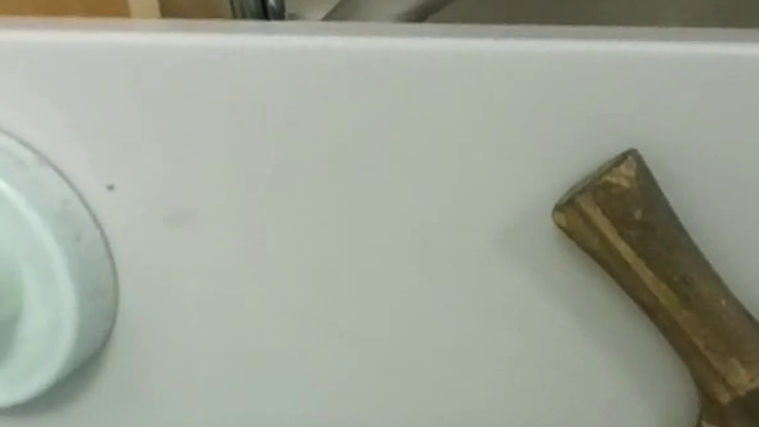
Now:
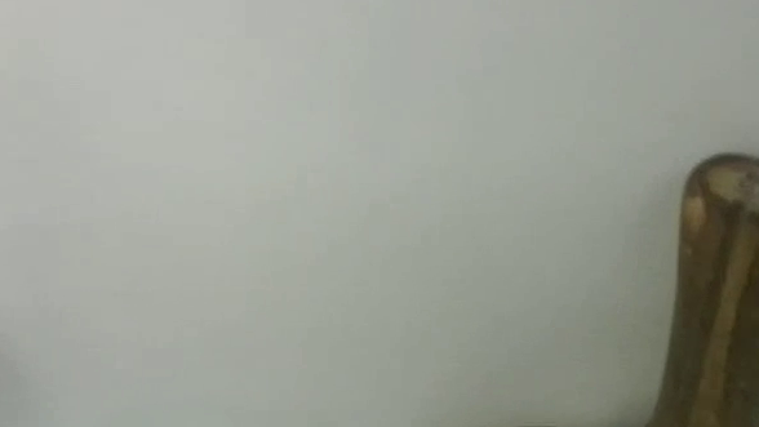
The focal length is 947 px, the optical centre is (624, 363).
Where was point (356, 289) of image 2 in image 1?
[564, 332]
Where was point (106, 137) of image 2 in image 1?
[410, 193]
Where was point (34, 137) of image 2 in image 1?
[335, 184]
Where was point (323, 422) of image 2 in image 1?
out of view
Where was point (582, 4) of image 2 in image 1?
out of view
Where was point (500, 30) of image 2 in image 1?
out of view
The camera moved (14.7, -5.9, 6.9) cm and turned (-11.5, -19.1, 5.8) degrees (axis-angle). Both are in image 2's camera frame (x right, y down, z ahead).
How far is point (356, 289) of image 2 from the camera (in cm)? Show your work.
Match in image 1: (564, 332)
Lens distortion: small
Without the rotation = (564, 332) rotated by (11.5, 19.1, -5.8) degrees = (876, 122)
Shift in x = 876 - 356 = 520 px
Pixels from centre = 876 - 624 = 252 px
Depth = (focal length * move right - pixels from centre * move ahead) / shift = (947 * 14.7 - 252 * 6.9) / 520 = (13920.9 - 1738.8) / 520 = 12182.1 / 520 = 23.4 cm
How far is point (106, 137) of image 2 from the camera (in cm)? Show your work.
Match in image 1: (410, 193)
Lens distortion: small
Without the rotation = (410, 193) rotated by (11.5, 19.1, -5.8) degrees = (701, -1)
Shift in x = 701 - 106 = 595 px
Pixels from centre = 701 - 624 = 77 px
Depth = (focal length * move right - pixels from centre * move ahead) / shift = (947 * 14.7 - 77 * 6.9) / 595 = (13920.9 - 531.3) / 595 = 13389.6 / 595 = 22.5 cm
